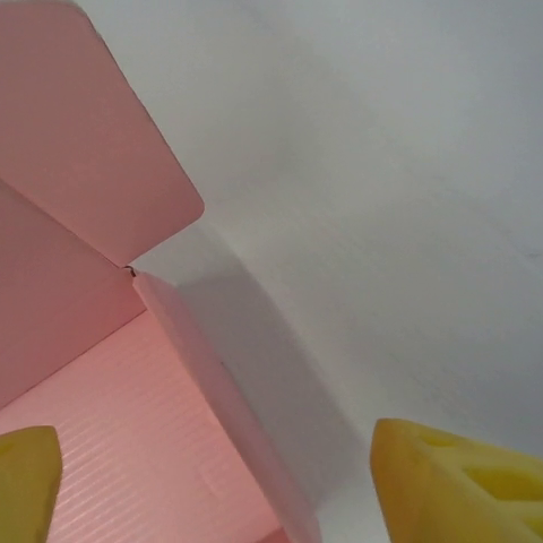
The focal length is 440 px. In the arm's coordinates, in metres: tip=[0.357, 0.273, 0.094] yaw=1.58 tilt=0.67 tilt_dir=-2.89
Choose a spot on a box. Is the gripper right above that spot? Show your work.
Box: pixel (9, 172)
Where the gripper would land: (249, 402)
Error right in the image ≈ -0.033 m
Error up in the image ≈ 0.051 m
Image right, in the arm's axes = (cos(yaw), sin(yaw)) = (cos(1.58), sin(1.58)) = (-0.009, 1.000)
Image up, in the arm's axes = (-sin(yaw), cos(yaw)) = (-1.000, -0.009)
Move = error right * image right + error up * image up = -0.033 * (-0.009, 1.000) + 0.051 * (-1.000, -0.009) = (-0.051, -0.033) m
Target = tip + move = (0.357, 0.273) + (-0.051, -0.033) = (0.306, 0.240) m
Length of the move = sqrt((-0.051)^2 + (-0.033)^2) = 0.061 m
Lined up (within 0.02 m)? 0.061 >= 0.02, so no
